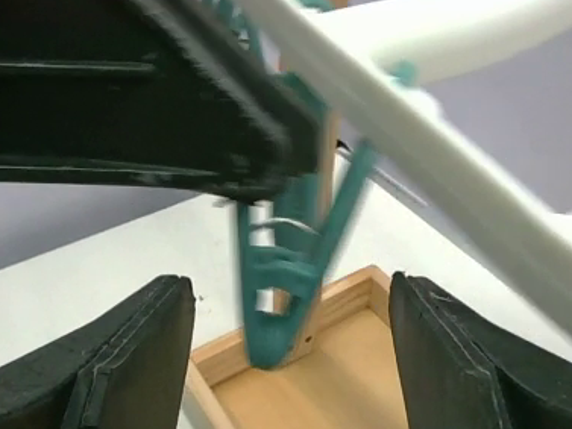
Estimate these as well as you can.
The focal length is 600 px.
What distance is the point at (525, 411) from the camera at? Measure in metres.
Looks like 0.069m.

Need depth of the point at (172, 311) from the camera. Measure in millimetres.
About 127mm from the camera.

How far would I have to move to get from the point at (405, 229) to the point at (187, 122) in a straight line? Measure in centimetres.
It comes to 66.2cm.

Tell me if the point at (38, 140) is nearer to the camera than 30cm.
yes

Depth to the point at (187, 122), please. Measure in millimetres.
126mm from the camera.

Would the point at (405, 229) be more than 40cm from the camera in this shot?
yes

